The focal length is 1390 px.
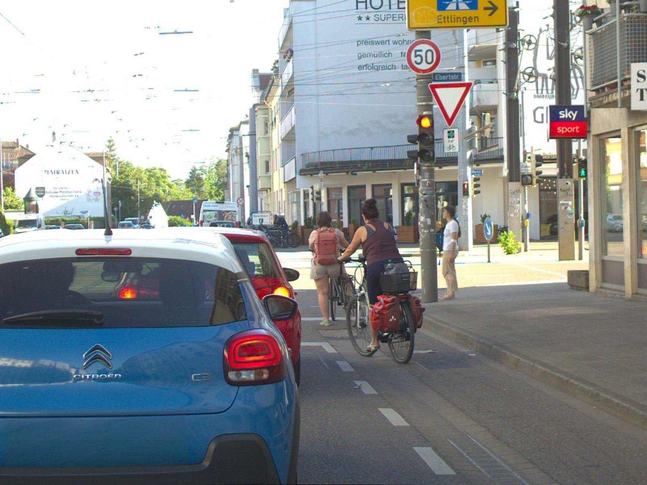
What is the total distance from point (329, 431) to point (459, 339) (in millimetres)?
7793

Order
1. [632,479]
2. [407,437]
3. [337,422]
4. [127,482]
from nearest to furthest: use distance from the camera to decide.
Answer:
[127,482] < [632,479] < [407,437] < [337,422]

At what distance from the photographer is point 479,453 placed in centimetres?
936

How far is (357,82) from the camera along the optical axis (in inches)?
2912

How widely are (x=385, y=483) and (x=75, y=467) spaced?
3016mm

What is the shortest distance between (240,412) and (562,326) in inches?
468

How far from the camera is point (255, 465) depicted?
18.4 feet

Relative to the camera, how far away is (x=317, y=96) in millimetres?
74019

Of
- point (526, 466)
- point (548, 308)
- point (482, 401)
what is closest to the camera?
point (526, 466)

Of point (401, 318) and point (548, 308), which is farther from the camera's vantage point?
point (548, 308)

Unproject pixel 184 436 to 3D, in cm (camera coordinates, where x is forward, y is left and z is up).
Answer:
(557, 56, -78)

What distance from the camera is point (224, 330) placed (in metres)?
5.73

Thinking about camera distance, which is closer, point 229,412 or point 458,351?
point 229,412

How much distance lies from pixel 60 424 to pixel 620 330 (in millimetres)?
11397

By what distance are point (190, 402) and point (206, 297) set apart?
0.48 m

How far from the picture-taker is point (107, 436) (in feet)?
18.3

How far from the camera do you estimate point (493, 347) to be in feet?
50.8

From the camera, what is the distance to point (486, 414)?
433 inches

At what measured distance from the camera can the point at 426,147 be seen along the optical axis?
74.4 meters

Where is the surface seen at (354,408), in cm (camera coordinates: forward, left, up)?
(1138, -25, -135)

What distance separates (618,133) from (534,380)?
10230mm

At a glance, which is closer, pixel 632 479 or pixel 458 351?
pixel 632 479

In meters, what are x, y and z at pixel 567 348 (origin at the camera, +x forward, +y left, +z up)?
(14.64, -2.57, -1.11)
